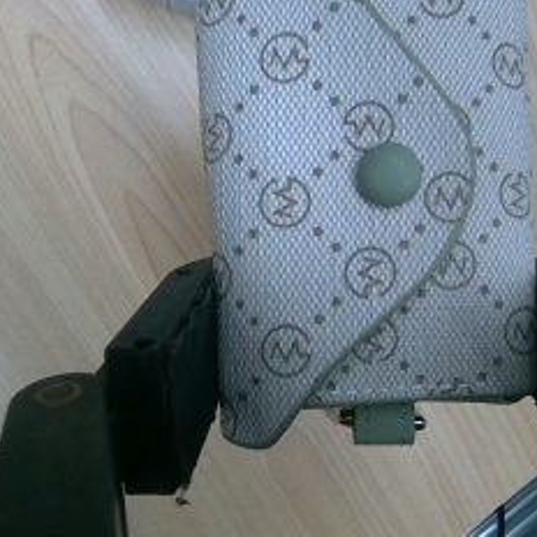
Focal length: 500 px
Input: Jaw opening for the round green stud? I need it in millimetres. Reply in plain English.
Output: Close to 10 mm.
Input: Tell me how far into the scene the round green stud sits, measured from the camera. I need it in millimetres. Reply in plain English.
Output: That's 80 mm.
